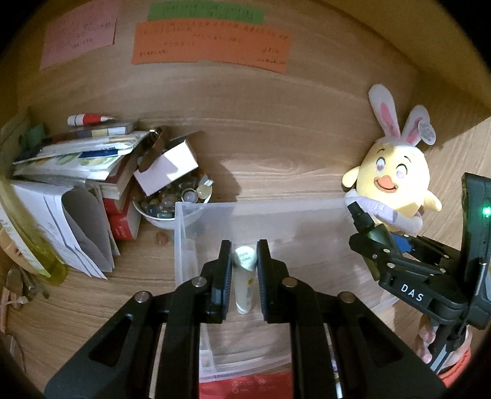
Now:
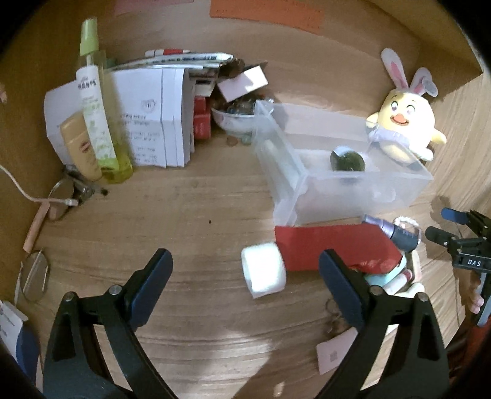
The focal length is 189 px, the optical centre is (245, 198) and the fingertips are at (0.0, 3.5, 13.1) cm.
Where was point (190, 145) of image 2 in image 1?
[113, 250]
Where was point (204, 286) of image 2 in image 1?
out of view
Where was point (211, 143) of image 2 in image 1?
[139, 242]
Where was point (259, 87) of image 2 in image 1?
[186, 172]
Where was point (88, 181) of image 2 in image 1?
[34, 276]
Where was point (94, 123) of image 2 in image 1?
[15, 240]
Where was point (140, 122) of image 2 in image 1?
[53, 237]
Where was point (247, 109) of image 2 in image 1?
[170, 208]
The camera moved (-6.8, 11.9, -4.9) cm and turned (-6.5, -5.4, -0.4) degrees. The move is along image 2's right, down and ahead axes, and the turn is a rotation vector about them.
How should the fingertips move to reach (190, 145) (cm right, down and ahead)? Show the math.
Match in image 1: (113, 250)
Lens distortion: too large to triangulate
Depth ≈ 26.4 cm
Right of the camera ≈ -8.0 cm
Down from the camera ≈ -7.8 cm
From the fingertips = (right, down, depth) - fingertips = (-8.0, -7.8, 26.4) - (0.0, 3.5, 13.1) = (-8.0, -11.3, 13.3) cm
Between the fingers? no
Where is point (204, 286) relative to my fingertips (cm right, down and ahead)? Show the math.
Match in image 1: out of view, so can't triangulate
Depth ≈ 14.4 cm
Right of the camera ≈ -3.4 cm
Down from the camera ≈ 7.4 cm
From the fingertips = (right, down, depth) - fingertips = (-3.4, 7.4, 14.4) - (0.0, 3.5, 13.1) = (-3.4, 3.9, 1.3) cm
Between the fingers? no
